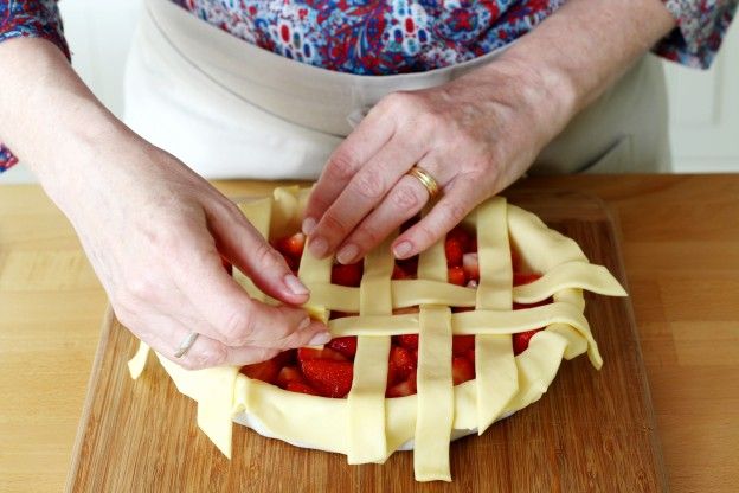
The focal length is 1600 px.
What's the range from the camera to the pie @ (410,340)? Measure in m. It's roughly 0.887 meters from the lens.
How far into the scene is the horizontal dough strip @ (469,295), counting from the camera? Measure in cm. Roughly 91.1 centimeters.
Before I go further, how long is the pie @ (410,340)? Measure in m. It comes to about 0.269 meters.
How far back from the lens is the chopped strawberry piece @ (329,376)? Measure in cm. Maybe 86.4 centimeters.
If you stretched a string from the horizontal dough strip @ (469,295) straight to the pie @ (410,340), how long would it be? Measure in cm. Around 4.9 centimeters.
